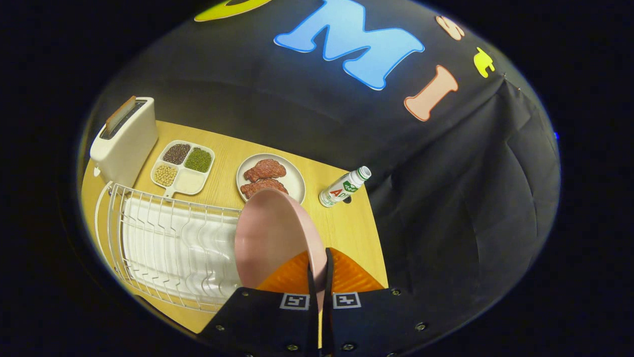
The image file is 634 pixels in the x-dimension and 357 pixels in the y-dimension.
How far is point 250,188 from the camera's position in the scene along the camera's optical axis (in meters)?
0.404

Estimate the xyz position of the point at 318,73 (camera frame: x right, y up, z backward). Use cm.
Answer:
(0.3, 33.6, -37.2)

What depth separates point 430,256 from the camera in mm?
588

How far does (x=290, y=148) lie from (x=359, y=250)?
1.606 feet

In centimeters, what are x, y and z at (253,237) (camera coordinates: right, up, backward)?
(-9.6, -10.1, -22.2)

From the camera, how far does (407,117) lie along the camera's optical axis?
1.732ft

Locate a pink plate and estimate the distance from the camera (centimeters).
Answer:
[273,239], 20.3 centimeters

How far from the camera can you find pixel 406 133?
0.602m

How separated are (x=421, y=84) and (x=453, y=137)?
41.4 cm

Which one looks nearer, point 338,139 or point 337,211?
point 337,211

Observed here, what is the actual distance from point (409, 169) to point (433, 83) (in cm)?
56.6

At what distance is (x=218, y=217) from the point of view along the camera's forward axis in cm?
31.9

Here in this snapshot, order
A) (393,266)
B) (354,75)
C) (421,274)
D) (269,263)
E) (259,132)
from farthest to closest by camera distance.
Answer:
(393,266)
(421,274)
(259,132)
(354,75)
(269,263)

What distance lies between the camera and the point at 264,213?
8.52 inches

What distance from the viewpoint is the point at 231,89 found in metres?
0.367

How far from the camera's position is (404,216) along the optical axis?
2.608 feet

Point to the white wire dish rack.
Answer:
(165,249)

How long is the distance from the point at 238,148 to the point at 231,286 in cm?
45.0

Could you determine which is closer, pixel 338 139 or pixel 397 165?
pixel 338 139

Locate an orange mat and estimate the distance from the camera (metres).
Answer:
(346,277), 0.085 metres
